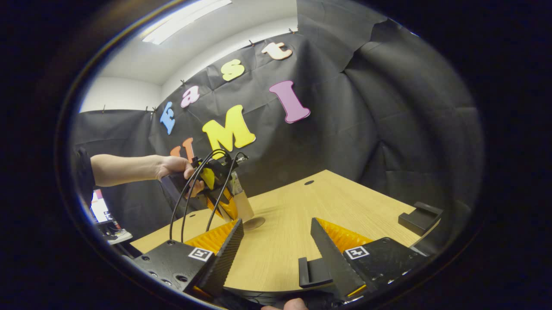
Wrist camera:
What's the depth of point <323, 252> in this frame?
(1) 13 cm
(2) 18 cm
(3) 26 cm
(4) 9 cm
Answer: (4)
Along the viewing direction, how far away is point <270, 83>?
(1) 80 cm
(2) 174 cm
Answer: (1)
please estimate depth for point <198, 215>
(1) 72 cm
(2) 10 cm
(3) 19 cm
(4) 37 cm
Answer: (1)
distance from camera to point <259, 60>?
(1) 84 cm
(2) 173 cm
Answer: (1)
Tell me how far into the scene point <284, 111> sits, measured from the camera.
(1) 332 cm
(2) 159 cm
(3) 76 cm
Answer: (3)
